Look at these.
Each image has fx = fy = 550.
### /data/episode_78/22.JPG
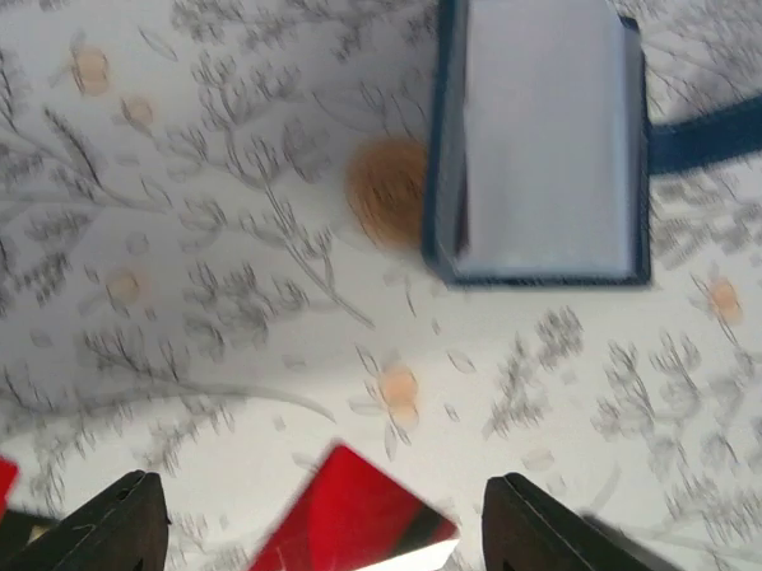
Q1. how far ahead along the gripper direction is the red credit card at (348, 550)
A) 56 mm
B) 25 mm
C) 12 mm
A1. A) 56 mm

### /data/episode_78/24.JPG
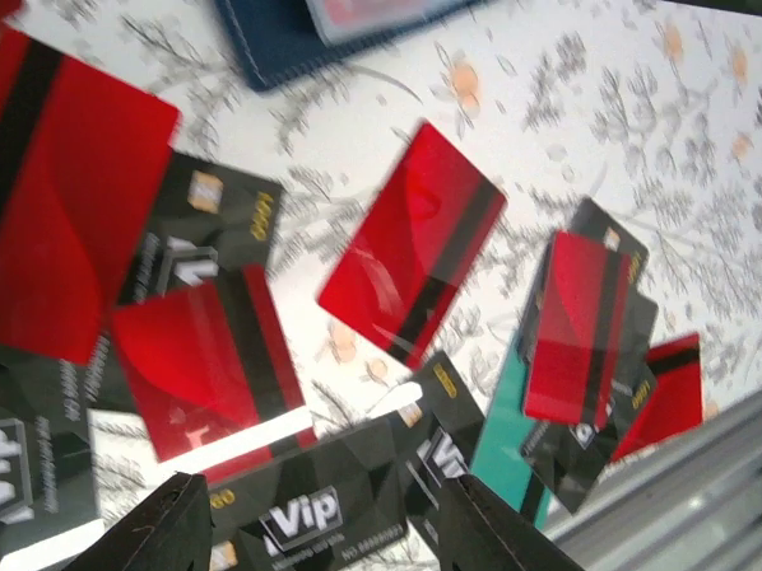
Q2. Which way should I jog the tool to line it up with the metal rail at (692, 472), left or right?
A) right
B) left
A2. A) right

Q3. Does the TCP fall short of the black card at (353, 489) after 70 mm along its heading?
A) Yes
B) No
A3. A) Yes

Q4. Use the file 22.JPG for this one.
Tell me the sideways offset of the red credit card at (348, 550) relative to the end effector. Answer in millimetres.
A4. Right: 8 mm.

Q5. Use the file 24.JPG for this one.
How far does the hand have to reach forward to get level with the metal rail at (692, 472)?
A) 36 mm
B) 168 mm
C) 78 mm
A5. B) 168 mm

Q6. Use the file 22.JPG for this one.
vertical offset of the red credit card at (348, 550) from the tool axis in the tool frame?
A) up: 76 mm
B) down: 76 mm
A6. B) down: 76 mm

